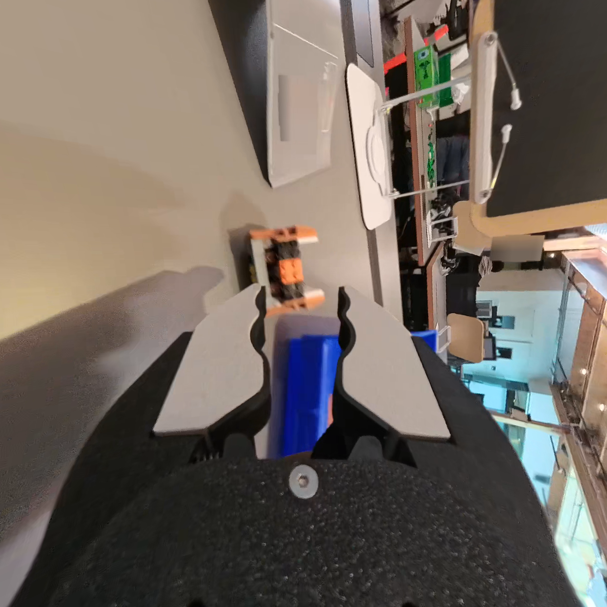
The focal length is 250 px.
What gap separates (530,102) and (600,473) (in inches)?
286.48

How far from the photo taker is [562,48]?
32.7 cm

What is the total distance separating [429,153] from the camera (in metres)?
1.682

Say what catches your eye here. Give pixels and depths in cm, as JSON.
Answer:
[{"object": "lego model", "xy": [282, 266], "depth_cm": 18.4}, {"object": "blue bin", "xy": [305, 387], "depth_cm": 22.6}]

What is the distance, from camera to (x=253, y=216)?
21.2 cm

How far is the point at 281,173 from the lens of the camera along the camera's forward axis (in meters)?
0.234

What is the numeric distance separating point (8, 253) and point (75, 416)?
0.252ft

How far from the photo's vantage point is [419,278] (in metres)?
1.837

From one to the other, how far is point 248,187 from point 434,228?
6.643 feet

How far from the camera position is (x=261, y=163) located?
21.8cm

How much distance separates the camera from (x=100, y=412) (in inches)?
5.07

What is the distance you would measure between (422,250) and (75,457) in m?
1.702

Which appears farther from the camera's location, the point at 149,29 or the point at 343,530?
the point at 149,29

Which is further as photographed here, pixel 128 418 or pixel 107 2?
pixel 107 2

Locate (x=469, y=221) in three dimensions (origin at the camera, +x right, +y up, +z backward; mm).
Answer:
(1018, 503, -1563)

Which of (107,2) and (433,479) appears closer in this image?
(433,479)

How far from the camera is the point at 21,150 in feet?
0.340

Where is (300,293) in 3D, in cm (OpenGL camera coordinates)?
(-0.3, 0.7, -19.4)
